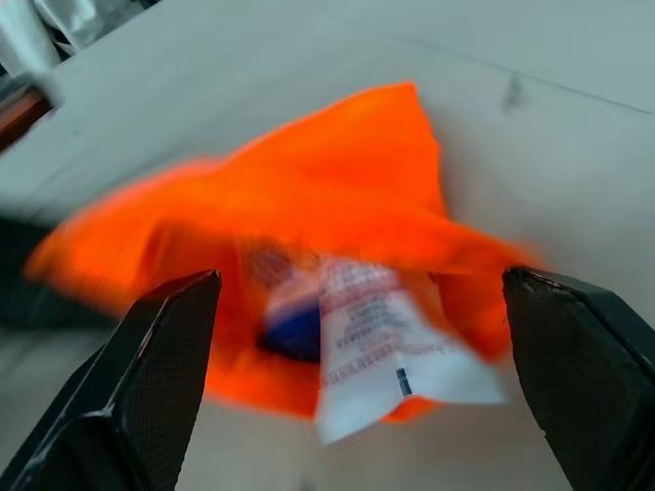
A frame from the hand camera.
From the viewpoint of this photo, the white tube at <382, 343> is 11.0 cm away.
Of the surface at <289, 356> and the surface at <467, 119>, the one sitting further away is the surface at <467, 119>.
The real-world distance between the surface at <572, 375> and the surface at <386, 374> is approximately 4.4 cm.
In camera coordinates, the surface at <616, 122> has a depth of 17.5 cm.
Of the two, the surface at <572, 375> and the surface at <514, 342>, the farther is the surface at <514, 342>.
